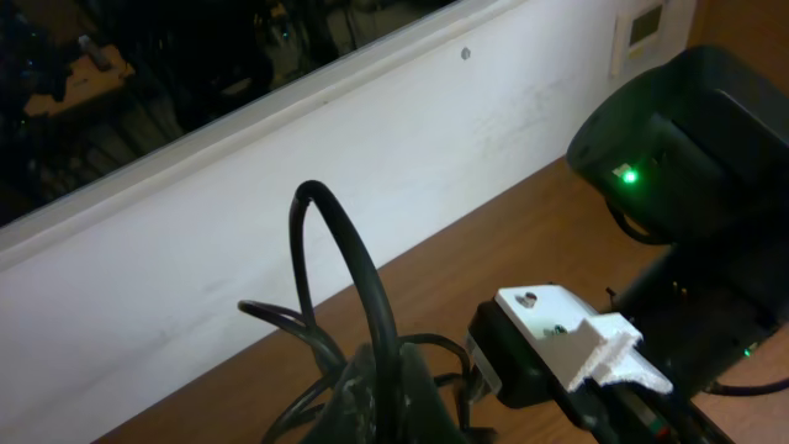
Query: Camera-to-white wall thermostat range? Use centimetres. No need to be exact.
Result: 80 centimeters
